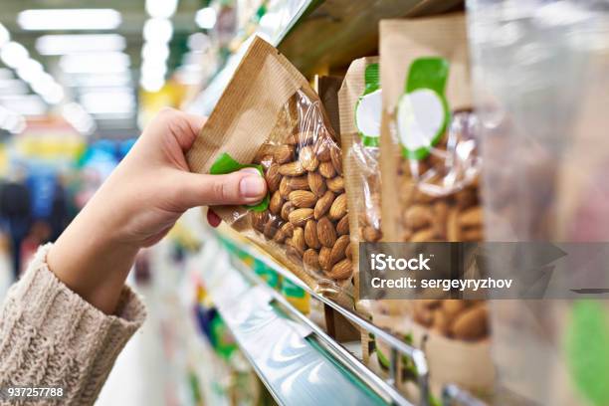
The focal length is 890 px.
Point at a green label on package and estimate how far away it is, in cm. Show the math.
Pixel: (423, 107)
Endpoints: (414, 158), (432, 57)
Apparent size = √((432 - 414)² + (158 - 57)²) = 103 px
Actual size ≈ 6.2 cm
Depth = focal length · actual size / apparent size = 890 · 6.2 / 103 = 53.6 cm
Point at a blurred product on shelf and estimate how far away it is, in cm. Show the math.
Pixel: (431, 190)
Endpoints: (419, 20), (440, 390)
Apparent size = √((440 - 419)² + (390 - 20)²) = 371 px
Actual size ≈ 22.4 cm
Depth = focal length · actual size / apparent size = 890 · 22.4 / 371 = 53.7 cm
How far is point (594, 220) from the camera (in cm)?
46.3
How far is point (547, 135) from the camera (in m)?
0.47
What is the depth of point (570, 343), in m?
0.46
